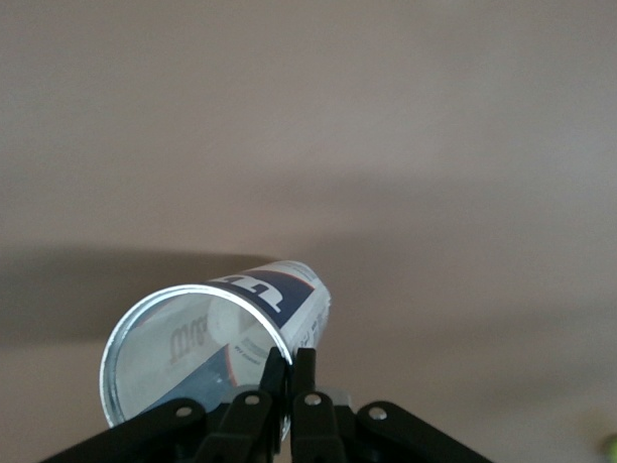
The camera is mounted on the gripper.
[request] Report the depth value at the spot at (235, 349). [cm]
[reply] 23.7 centimetres
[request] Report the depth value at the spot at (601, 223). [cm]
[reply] 51.4 centimetres
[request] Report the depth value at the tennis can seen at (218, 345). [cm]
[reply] 22.8 centimetres
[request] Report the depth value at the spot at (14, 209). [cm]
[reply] 29.0 centimetres
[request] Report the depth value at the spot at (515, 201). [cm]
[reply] 45.4 centimetres
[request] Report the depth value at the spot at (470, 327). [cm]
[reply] 46.5 centimetres
